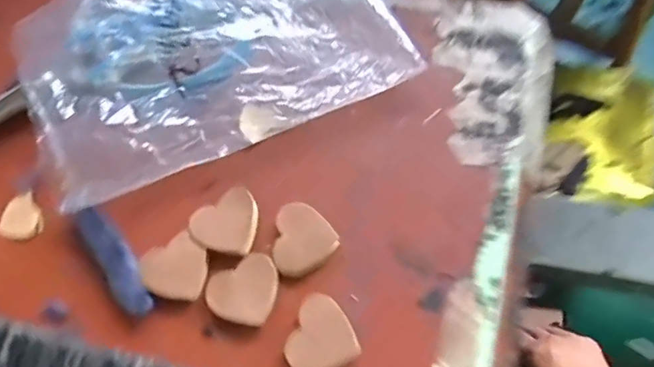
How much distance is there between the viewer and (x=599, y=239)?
2.335ft

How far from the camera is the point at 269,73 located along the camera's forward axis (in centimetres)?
29.2

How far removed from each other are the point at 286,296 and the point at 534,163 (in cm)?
14.7

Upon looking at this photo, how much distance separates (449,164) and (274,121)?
9.6 centimetres

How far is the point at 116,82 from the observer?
29.6cm

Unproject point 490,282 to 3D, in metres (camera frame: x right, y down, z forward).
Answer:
(0.078, 0.047, 0.252)

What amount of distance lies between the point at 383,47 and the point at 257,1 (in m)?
0.08

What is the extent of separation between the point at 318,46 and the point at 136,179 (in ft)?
0.39

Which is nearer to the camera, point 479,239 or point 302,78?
point 479,239

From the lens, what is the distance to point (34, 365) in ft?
0.80

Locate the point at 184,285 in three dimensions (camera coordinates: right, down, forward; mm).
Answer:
(-69, 50, 259)

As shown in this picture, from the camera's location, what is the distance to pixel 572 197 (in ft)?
2.65

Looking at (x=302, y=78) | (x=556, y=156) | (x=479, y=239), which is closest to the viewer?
(x=479, y=239)

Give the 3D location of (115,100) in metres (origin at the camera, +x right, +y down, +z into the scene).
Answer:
(-0.114, -0.045, 0.290)

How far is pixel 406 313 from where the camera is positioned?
0.25 meters

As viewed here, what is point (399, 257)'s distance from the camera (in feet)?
0.85

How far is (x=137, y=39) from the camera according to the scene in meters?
0.30

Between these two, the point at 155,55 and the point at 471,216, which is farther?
the point at 155,55

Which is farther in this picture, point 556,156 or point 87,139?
point 556,156

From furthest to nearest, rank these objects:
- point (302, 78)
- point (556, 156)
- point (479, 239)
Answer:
point (556, 156) > point (302, 78) > point (479, 239)

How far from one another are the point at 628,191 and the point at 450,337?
0.69m

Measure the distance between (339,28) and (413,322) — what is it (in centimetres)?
16.1

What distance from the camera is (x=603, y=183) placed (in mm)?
806
